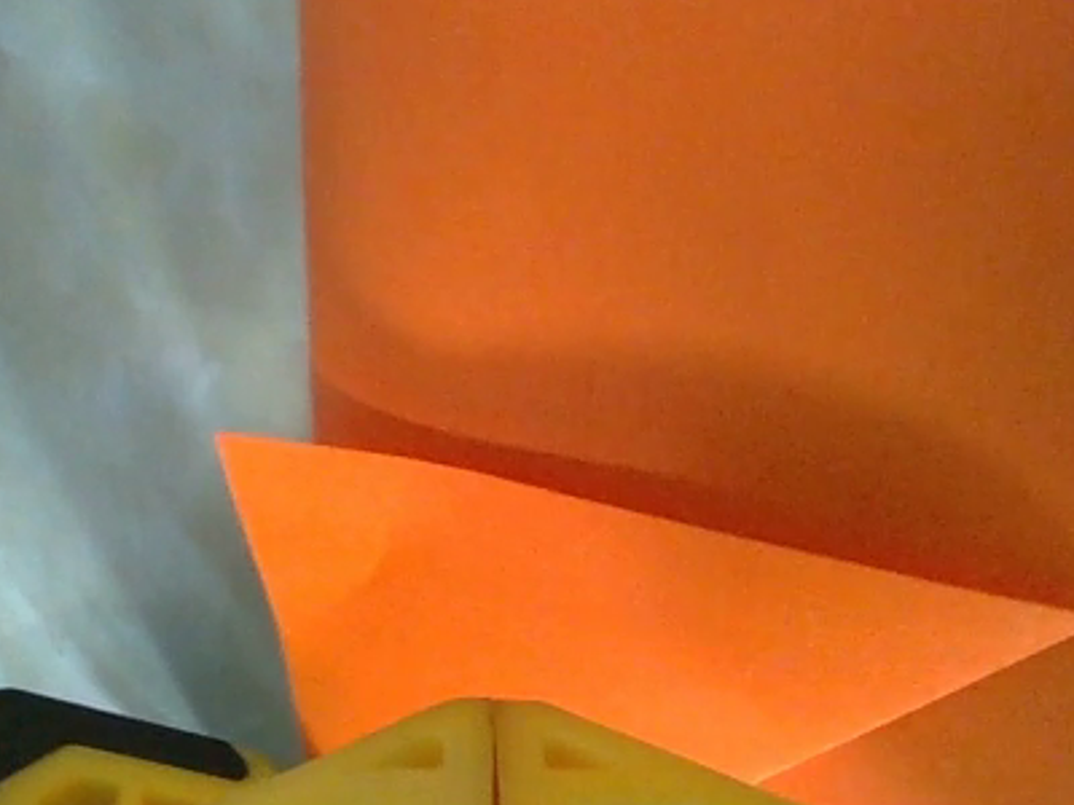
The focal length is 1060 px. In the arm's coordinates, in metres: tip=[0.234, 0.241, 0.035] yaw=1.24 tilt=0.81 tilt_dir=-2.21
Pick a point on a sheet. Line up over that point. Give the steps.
Sheet: at (753, 52)
Spot straight below the gripper: (653, 658)
Gap right in the picture ≈ 0.007 m
Gap up in the picture ≈ 0.060 m
Picture right, in the arm's axes = (cos(yaw), sin(yaw)) = (cos(1.24), sin(1.24)) = (0.325, 0.946)
Picture up, in the arm's axes = (-sin(yaw), cos(yaw)) = (-0.946, 0.325)
Move = gap right × picture right + gap up × picture up = 0.007 × (0.325, 0.946) + 0.060 × (-0.946, 0.325) = (-0.054, 0.026) m
New position = tip + move = (0.234, 0.241) + (-0.054, 0.026) = (0.180, 0.267) m
Length of the move = √((-0.054)² + 0.026²) = 0.060 m
Lined up to begin with (within 0.02 m)? 0.060 ≥ 0.02, so no
